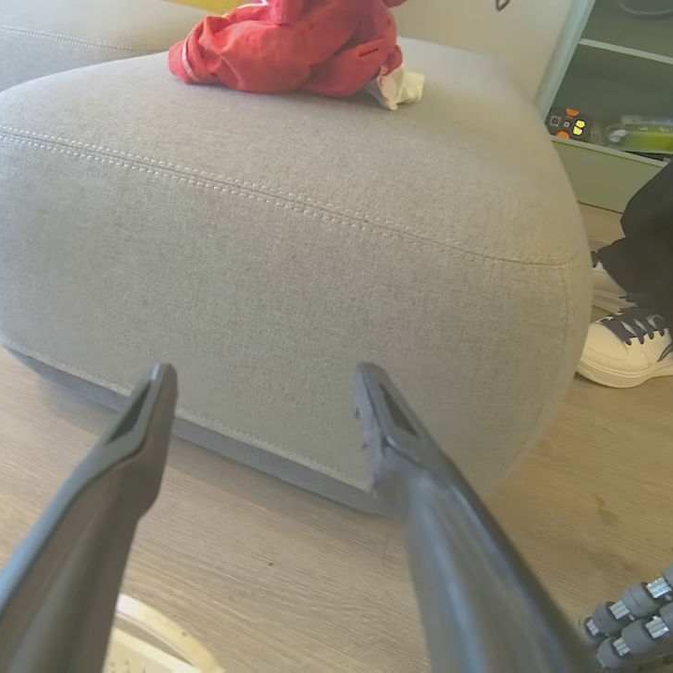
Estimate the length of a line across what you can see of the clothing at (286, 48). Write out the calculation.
Actual size ≈ 20.1 cm
Endpoints: (169, 48), (400, 48)
Apparent size = 400 − 169 = 231 px
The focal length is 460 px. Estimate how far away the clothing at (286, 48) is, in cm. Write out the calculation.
Depth = focal length × actual size ÷ apparent size = 460 × 20.1 ÷ 231 = 40.0 cm
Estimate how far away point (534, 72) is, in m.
1.40
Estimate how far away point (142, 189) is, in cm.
33.4
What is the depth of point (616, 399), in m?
0.72
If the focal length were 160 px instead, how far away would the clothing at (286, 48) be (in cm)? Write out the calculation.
Depth = focal length × actual size ÷ apparent size = 160 × 20.1 ÷ 231 = 13.9 cm
